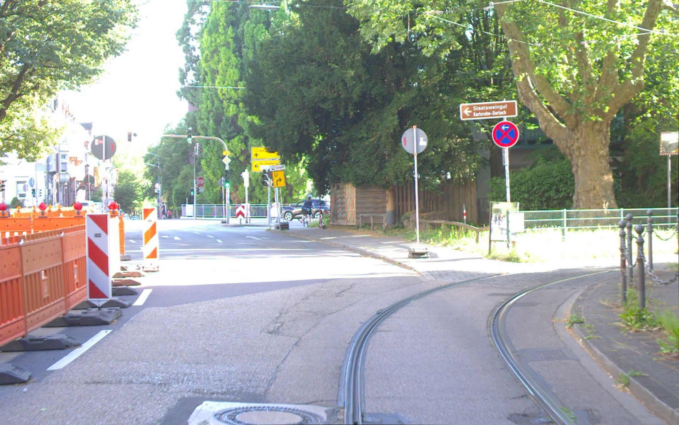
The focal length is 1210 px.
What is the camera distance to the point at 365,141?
4653 cm

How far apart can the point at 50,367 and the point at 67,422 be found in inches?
108

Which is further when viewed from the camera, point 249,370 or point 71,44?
point 71,44

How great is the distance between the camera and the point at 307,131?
48.1m

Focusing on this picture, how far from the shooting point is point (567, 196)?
1612 inches

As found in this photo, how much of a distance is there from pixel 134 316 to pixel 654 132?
27.7 m

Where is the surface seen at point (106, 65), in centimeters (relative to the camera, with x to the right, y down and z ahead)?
(-1062, -652, 5580)

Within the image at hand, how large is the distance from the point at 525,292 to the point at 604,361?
821 cm

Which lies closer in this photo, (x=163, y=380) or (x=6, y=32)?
(x=163, y=380)

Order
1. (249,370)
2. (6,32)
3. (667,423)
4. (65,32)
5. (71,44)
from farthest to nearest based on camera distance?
1. (65,32)
2. (71,44)
3. (6,32)
4. (249,370)
5. (667,423)

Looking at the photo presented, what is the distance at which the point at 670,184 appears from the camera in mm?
41162

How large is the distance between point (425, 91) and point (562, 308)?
1142 inches

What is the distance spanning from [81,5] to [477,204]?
1752 cm

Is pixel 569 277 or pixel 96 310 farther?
pixel 569 277

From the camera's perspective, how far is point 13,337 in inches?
444

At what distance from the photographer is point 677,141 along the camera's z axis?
4539 centimetres

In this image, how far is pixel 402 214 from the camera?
155 ft

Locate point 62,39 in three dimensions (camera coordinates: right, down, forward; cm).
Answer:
(-1064, -647, 4689)

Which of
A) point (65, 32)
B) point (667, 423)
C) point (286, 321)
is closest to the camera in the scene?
point (667, 423)

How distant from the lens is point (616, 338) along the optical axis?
12.4m

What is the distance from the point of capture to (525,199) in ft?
135

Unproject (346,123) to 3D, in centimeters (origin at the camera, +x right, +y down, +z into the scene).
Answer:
(37, -342, 4953)

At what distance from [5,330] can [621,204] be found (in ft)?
97.4
